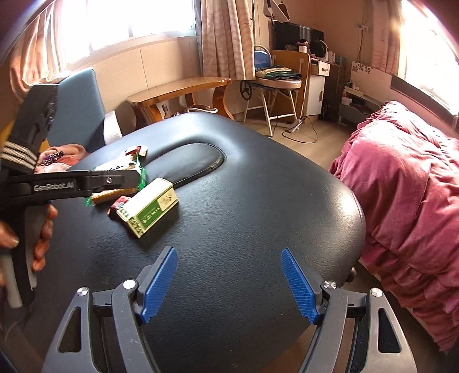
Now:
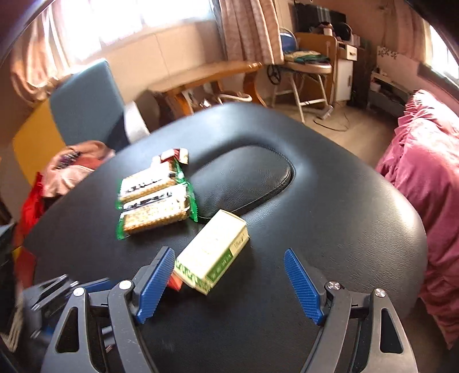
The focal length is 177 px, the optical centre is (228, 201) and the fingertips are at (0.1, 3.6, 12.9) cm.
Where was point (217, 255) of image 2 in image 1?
[147, 203]
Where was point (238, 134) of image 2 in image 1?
[190, 134]
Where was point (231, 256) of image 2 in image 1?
[160, 210]
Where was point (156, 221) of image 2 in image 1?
[113, 192]
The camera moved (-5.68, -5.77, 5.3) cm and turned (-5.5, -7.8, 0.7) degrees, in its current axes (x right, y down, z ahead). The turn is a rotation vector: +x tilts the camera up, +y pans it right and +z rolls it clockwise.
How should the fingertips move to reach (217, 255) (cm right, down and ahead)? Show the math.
In image 1: (147, 203)
Lens distortion: small
Corrected for the turn = (147, 203) rotated by (5.5, 7.8, -0.7) degrees = (174, 187)
Parallax in y = 187 − 255 = -68 px
Pixels from centre = 187 − 201 = -14 px
Depth = (focal length × move down − pixels from centre × move ahead) / parallax = (177 × (-5.77) − (-14) × 5.3) / (-68) = (-1021.29 − (-74.2)) / (-68) = -947.09 / (-68) = 13.9 cm
Right of the camera ≈ -0.9 cm
Down from the camera ≈ 4.4 cm
From the fingertips = (right, down, depth) − fingertips = (-0.9, 4.4, 13.9) − (0.1, 3.6, 12.9) = (-1.0, 0.8, 1.0) cm
Between the fingers? maybe
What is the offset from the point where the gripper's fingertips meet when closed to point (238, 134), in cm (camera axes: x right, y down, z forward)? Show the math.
In image 1: (190, 134)
Lens distortion: too large to triangulate
Depth by eye ≈ 30.7 cm
Right of the camera ≈ 1.9 cm
Down from the camera ≈ -12.3 cm
From the fingertips = (right, down, depth) − fingertips = (1.9, -12.3, 30.7) − (0.1, 3.6, 12.9) = (1.8, -15.9, 17.8) cm
Between the fingers? no
